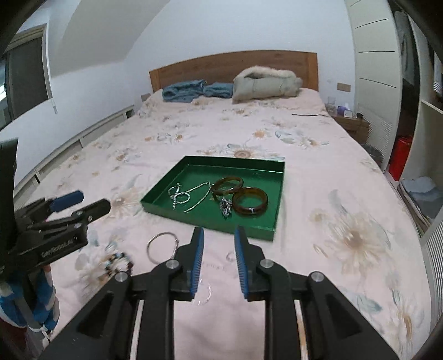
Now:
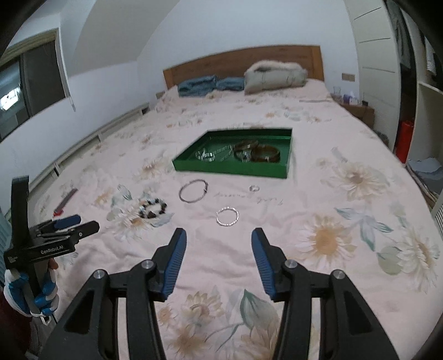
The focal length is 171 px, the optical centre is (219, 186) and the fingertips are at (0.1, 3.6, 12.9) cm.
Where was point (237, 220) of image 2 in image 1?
[209, 300]
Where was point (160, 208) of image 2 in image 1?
[126, 265]
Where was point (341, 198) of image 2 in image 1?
[335, 273]
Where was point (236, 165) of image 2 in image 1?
[213, 217]
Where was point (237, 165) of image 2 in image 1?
[214, 218]
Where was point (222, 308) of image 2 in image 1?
out of view
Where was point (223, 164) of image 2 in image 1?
[198, 212]
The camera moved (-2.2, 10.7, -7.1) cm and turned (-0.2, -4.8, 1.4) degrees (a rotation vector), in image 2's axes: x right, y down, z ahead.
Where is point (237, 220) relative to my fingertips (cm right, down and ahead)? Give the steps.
Match in image 1: (209, 300)
Lens distortion: too large to triangulate
Estimated depth ≈ 27.8 cm
Right of the camera ≈ 3.1 cm
Down from the camera ≈ 5.6 cm
Offset = (right, down, depth) - fingertips = (3.1, 5.6, 27.8) - (0.1, 3.6, 12.9) = (3.0, 2.0, 14.9) cm
If I closed now, would that point be between the fingertips? no
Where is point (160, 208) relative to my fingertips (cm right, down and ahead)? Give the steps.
Match in image 1: (126, 265)
Lens distortion: too large to triangulate
Estimated depth ≈ 34.2 cm
Right of the camera ≈ -12.5 cm
Down from the camera ≈ 4.6 cm
Offset = (right, down, depth) - fingertips = (-12.5, 4.6, 34.2) - (0.1, 3.6, 12.9) = (-12.6, 1.0, 21.3) cm
If I closed now, would that point be between the fingertips? no
